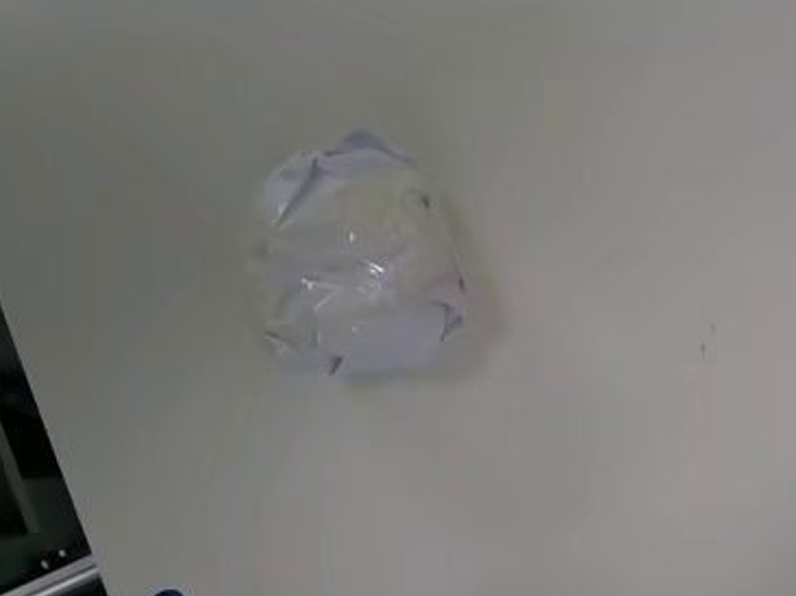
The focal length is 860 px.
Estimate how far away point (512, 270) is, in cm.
32.6
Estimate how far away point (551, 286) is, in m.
0.325
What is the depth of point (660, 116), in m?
0.335
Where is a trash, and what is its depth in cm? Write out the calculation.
Pixel: (355, 255)
Endpoints: (314, 152), (384, 370)
Size in pixels = √((384 - 314)² + (370 - 152)²) = 229 px
Physical size ≈ 7.2 cm
Depth = focal length × physical size / size in pixels = 860 × 7.2 / 229 = 27.0 cm
